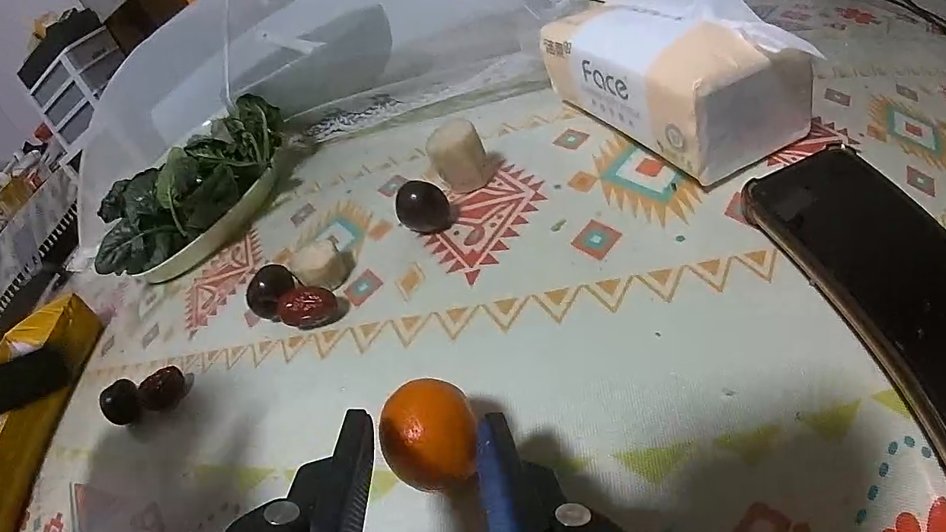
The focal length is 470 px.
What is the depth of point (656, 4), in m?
0.188
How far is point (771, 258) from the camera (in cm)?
14.3
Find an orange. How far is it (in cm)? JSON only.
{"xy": [429, 444], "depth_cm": 11.8}
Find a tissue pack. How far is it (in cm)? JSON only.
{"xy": [672, 82], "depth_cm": 15.5}
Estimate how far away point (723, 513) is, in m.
0.100
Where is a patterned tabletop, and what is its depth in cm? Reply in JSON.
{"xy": [656, 356], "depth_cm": 14.2}
